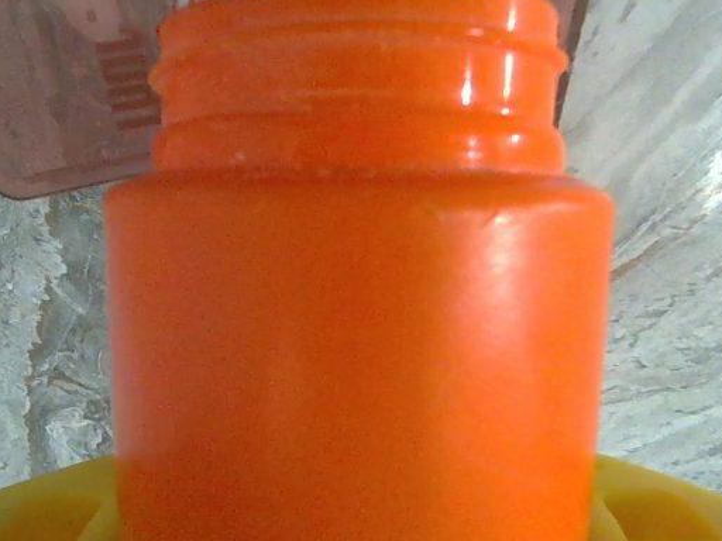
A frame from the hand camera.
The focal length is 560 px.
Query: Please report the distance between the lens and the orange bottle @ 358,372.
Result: 4.9 centimetres.
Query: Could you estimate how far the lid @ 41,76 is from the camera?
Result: 6.4 centimetres.
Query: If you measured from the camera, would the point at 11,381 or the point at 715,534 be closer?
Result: The point at 715,534.
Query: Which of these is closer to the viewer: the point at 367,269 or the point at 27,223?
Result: The point at 367,269.
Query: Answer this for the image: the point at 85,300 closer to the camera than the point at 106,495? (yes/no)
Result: No.
